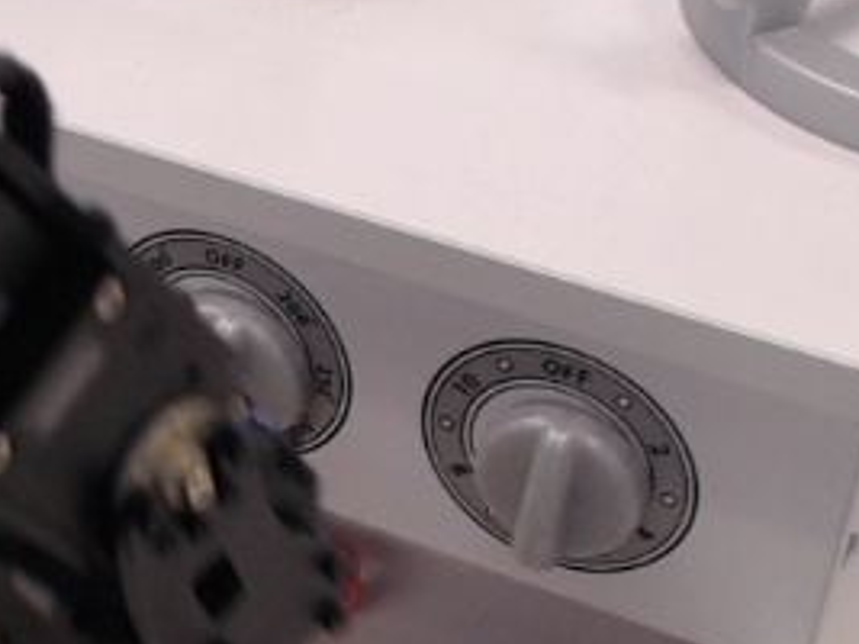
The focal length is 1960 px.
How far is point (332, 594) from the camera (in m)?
0.293
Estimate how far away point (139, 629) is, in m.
0.262
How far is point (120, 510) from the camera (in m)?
0.244
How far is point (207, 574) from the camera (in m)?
0.280
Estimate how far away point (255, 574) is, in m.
0.273
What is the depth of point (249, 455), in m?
0.255
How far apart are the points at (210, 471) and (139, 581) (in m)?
0.017
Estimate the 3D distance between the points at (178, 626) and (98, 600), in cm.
1.4
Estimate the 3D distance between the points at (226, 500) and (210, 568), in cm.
2.4
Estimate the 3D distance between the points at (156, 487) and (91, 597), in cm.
3.5
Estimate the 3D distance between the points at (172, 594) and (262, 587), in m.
0.021
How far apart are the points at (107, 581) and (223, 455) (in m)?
0.034
